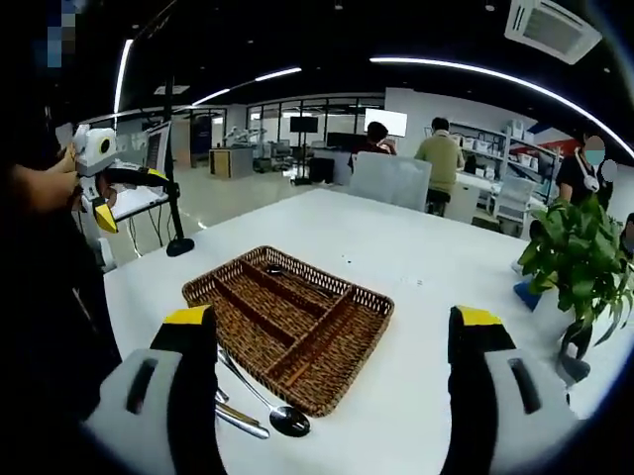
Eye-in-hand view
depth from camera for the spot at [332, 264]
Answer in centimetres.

55.6

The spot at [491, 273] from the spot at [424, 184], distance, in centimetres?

63.1

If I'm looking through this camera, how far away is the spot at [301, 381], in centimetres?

24.4

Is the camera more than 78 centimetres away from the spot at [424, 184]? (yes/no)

yes

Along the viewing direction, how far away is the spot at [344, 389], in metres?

0.203

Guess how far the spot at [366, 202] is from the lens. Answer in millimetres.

1084

